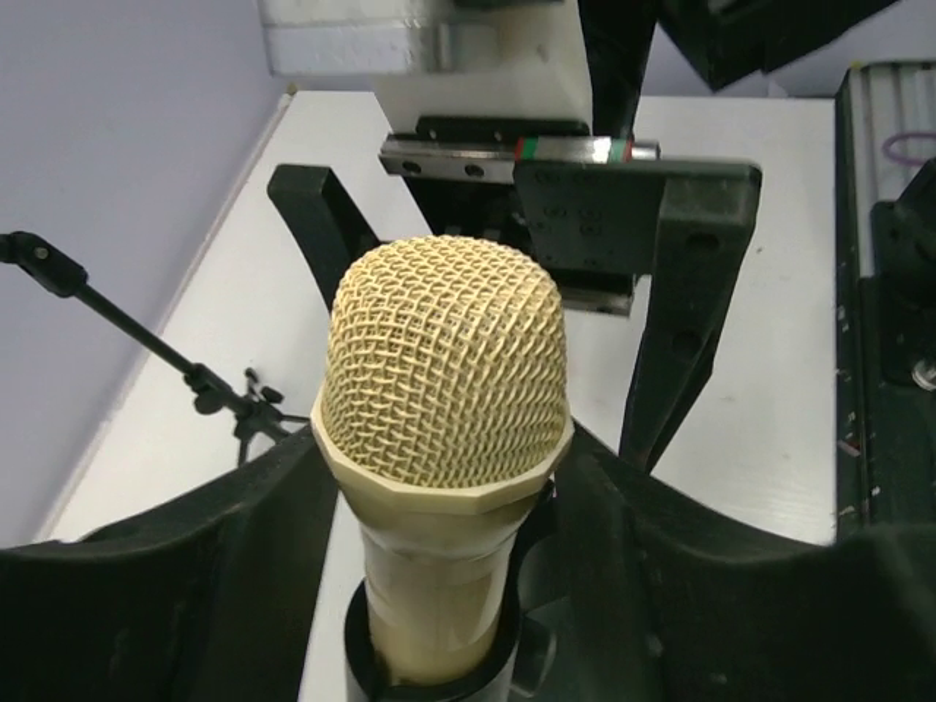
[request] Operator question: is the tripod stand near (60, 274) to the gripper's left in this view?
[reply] Yes
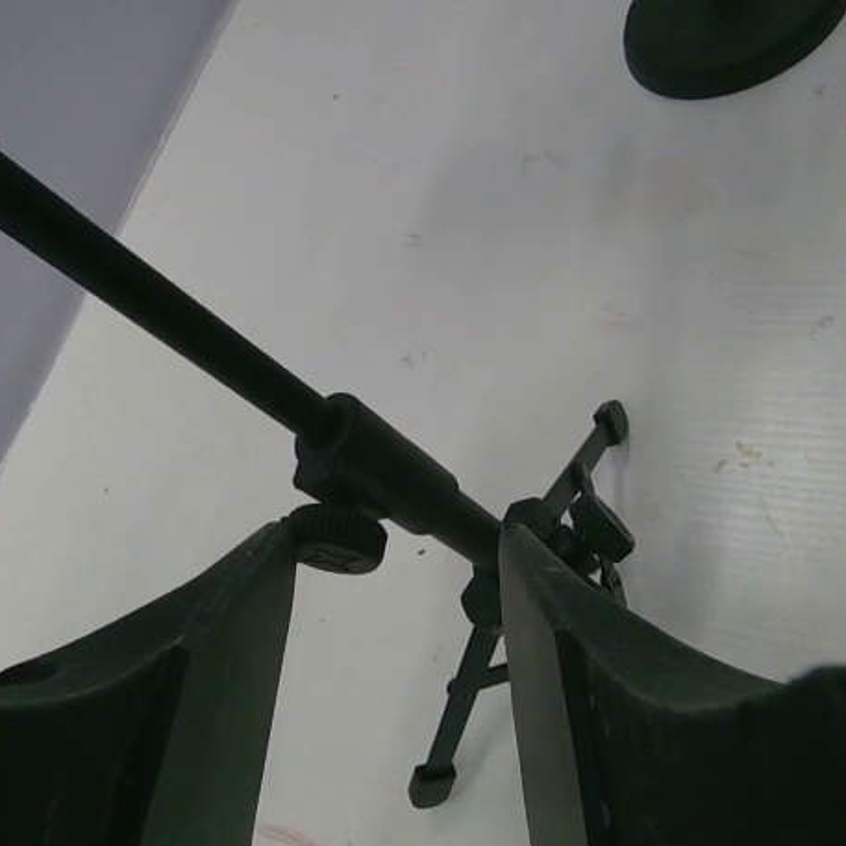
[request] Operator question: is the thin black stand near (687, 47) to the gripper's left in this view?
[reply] No
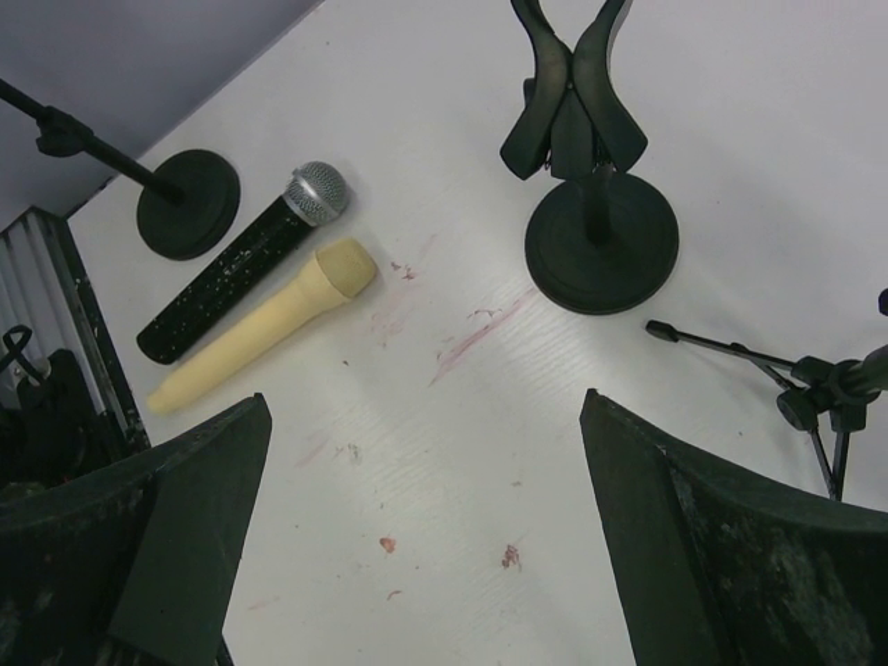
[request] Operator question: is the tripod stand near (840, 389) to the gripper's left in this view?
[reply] No
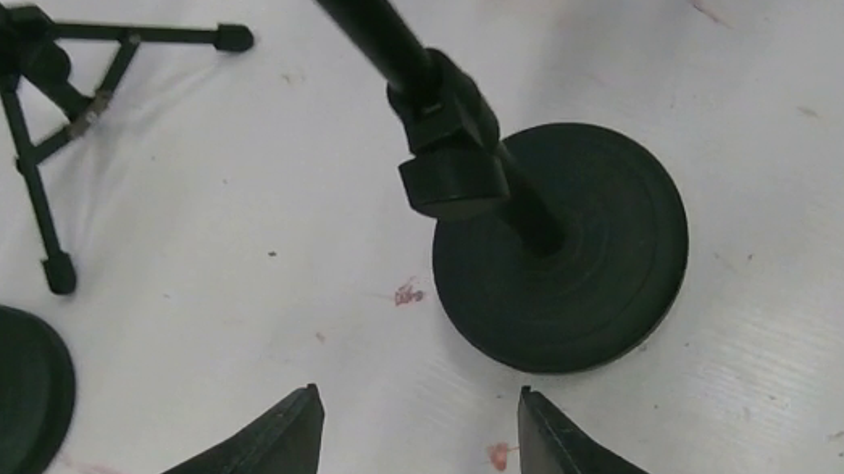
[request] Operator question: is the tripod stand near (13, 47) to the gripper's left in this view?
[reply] Yes
